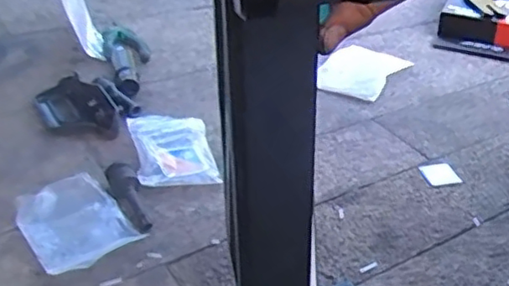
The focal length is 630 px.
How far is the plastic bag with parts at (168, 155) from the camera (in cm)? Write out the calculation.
Edges: (137, 173), (220, 173)
Actual size ≈ 8.4 cm
Apparent size = 220 - 137 = 83 px
Distance from the camera = focal length · actual size / apparent size = 630 · 8.4 / 83 = 63.8 cm
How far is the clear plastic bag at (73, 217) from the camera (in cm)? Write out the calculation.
Edges: (29, 248), (116, 201)
Actual size ≈ 8.5 cm
Apparent size = √((116 - 29)² + (248 - 201)²) = 99 px
Distance from the camera = focal length · actual size / apparent size = 630 · 8.5 / 99 = 54.1 cm
